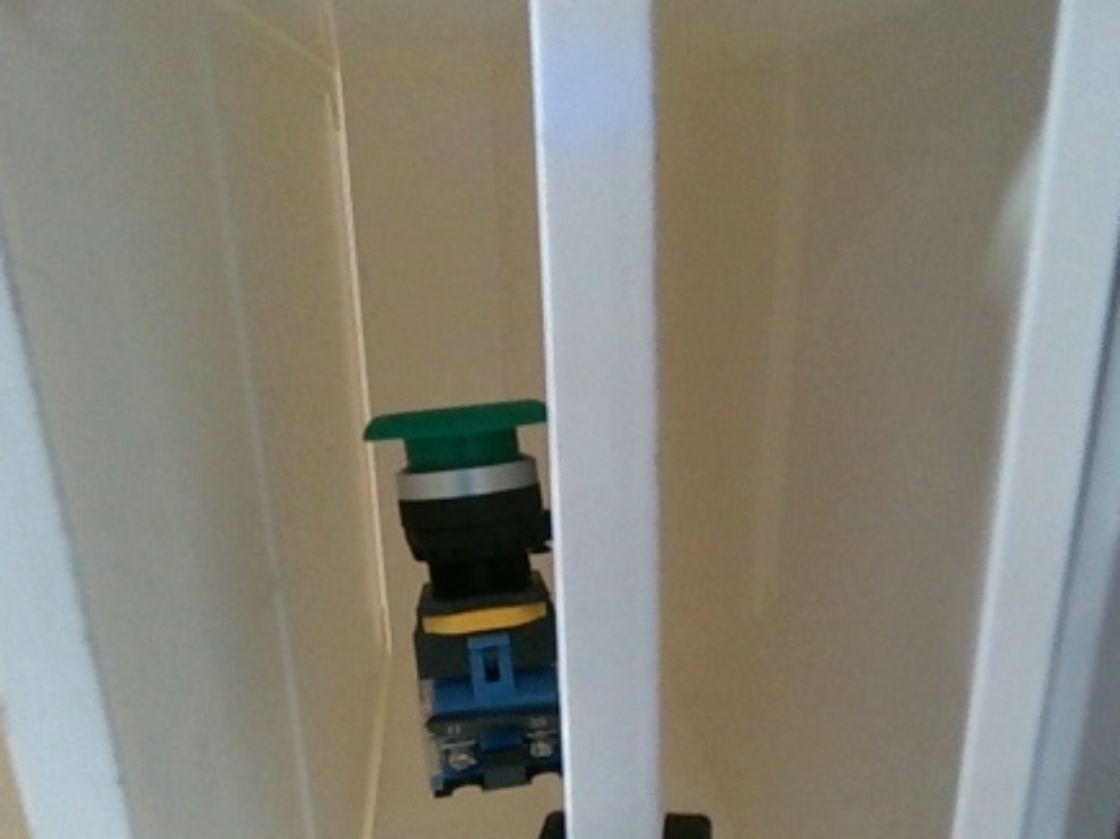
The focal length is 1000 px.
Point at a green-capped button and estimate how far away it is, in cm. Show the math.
Pixel: (477, 582)
Edges: (454, 409), (496, 787)
Apparent size = sqrt((496 - 454)^2 + (787 - 409)^2) = 380 px
True size: about 8.5 cm
Distance = focal length * true size / apparent size = 1000 * 8.5 / 380 = 22.4 cm
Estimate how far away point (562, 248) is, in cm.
9.5
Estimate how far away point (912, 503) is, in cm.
18.1
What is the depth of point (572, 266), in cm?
9.6
